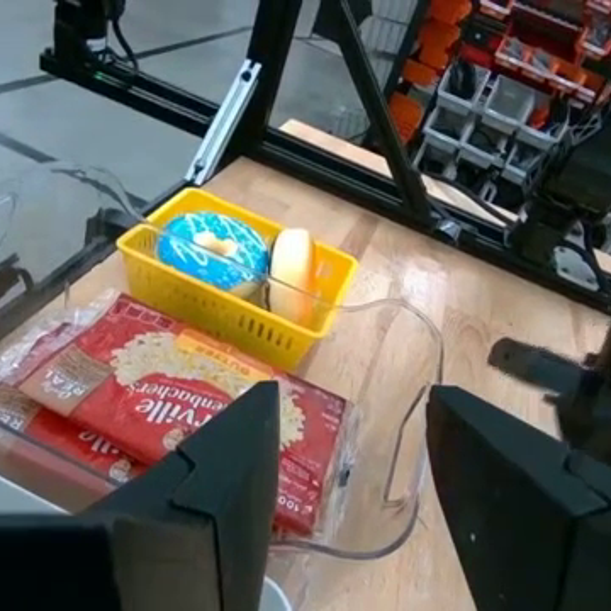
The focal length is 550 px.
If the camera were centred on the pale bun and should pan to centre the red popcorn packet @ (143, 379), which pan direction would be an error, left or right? Right
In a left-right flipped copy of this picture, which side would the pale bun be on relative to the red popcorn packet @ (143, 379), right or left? Left
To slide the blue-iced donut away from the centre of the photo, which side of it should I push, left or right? Right
